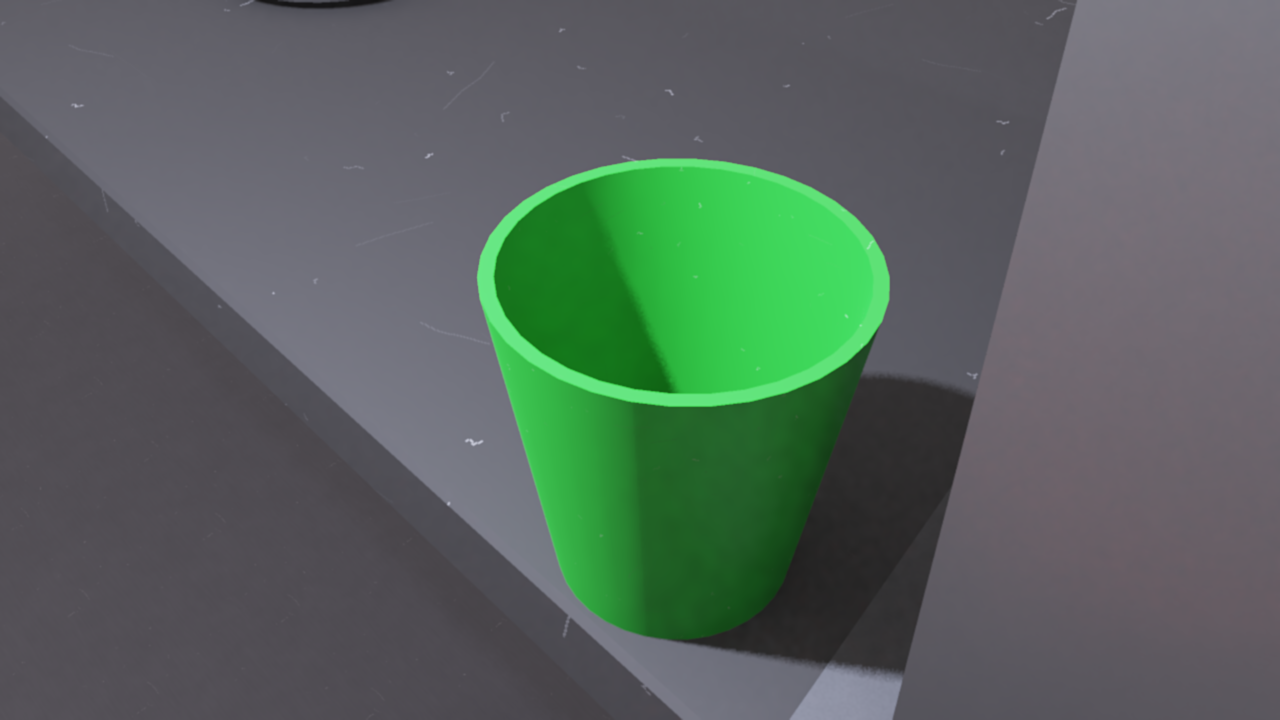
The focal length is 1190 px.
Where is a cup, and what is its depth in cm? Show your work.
Location: (680, 319)
Edges: (569, 586), (728, 163)
Size in pixels = √((728 − 569)² + (586 − 163)²) = 452 px
True size ≈ 10.2 cm
Distance = focal length × true size / size in pixels = 1190 × 10.2 / 452 = 26.9 cm
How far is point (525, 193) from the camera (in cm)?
40.5
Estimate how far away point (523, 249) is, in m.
0.250
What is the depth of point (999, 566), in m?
0.202
